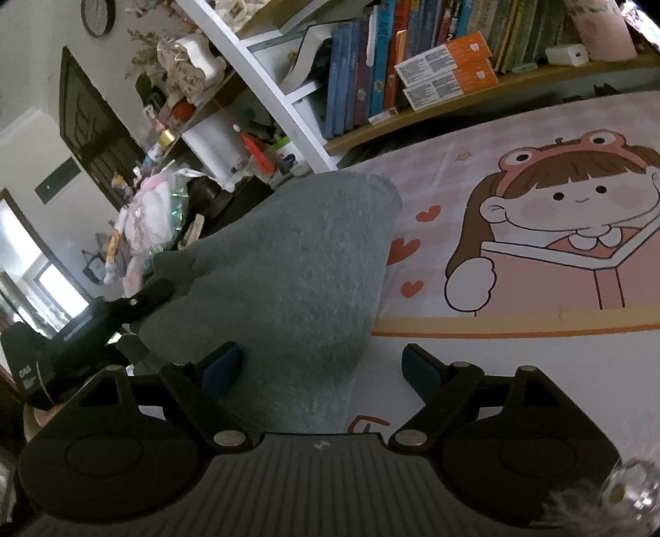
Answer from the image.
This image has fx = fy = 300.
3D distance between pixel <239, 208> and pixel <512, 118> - 573 millimetres.
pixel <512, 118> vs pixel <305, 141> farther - Pixel <305, 141>.
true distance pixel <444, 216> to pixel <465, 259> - 63 millimetres.
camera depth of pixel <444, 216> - 241 millimetres.
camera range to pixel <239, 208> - 677 millimetres.
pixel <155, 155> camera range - 907 millimetres.
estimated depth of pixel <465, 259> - 191 millimetres.
